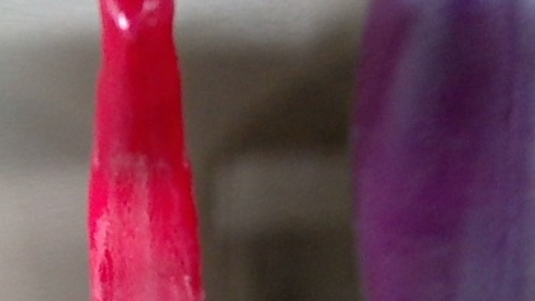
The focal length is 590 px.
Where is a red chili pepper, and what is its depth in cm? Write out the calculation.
Location: (144, 229)
Endpoints: (92, 268), (200, 265)
Span in the image = √((200 − 92)² + (268 − 265)²) = 108 px
Real span ≈ 2.1 cm
Distance from the camera = focal length × real span ÷ span in the image = 590 × 2.1 ÷ 108 = 11.5 cm
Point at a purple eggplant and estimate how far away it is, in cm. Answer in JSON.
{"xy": [469, 52], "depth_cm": 10.1}
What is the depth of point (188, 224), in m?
0.113
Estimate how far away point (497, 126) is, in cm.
10.5
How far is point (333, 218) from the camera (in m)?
0.148
